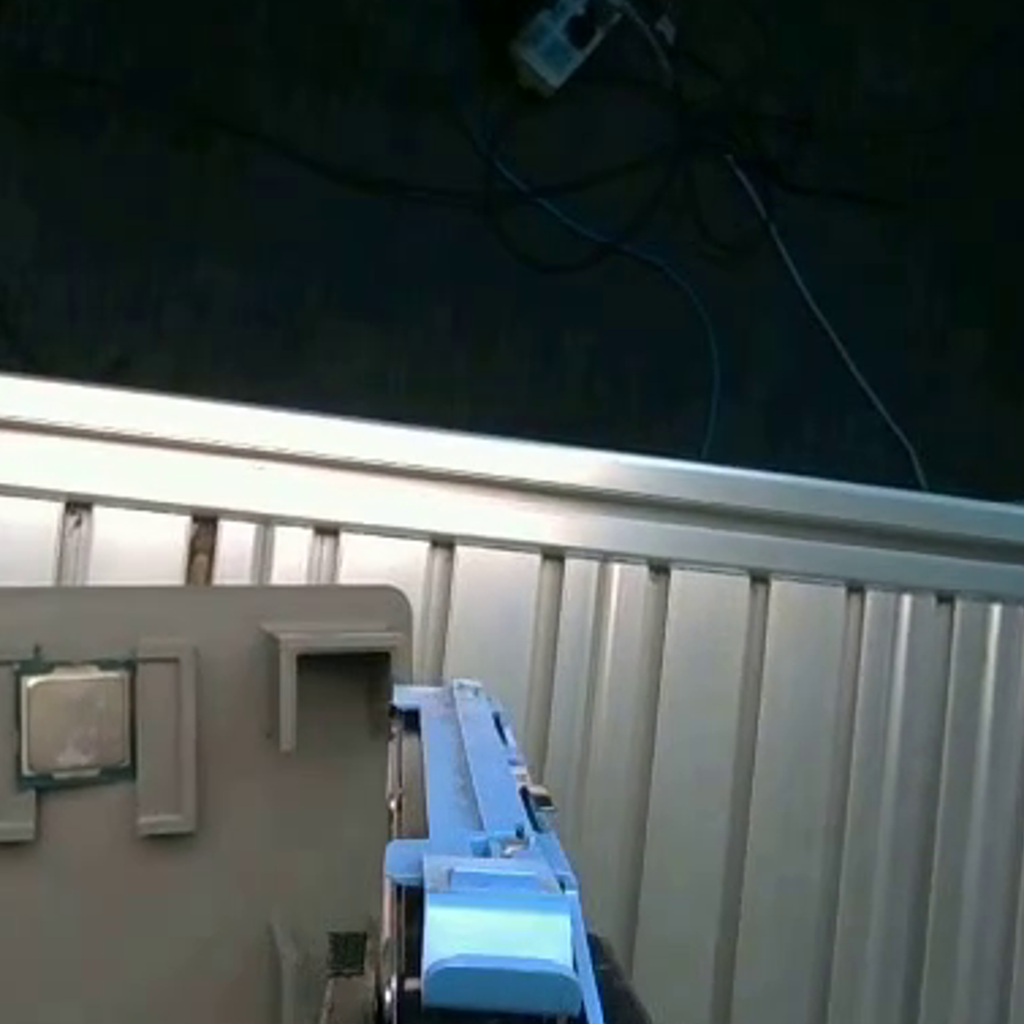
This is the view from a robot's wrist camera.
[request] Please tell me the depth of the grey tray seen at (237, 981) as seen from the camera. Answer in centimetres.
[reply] 34.1
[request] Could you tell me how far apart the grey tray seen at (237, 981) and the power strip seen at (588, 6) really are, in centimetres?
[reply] 123.3
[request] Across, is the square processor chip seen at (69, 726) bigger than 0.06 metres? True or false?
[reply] false
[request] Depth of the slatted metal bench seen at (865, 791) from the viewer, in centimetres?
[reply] 40.0
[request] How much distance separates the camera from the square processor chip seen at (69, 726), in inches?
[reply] 12.8
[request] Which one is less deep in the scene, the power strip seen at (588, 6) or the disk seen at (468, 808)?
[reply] disk
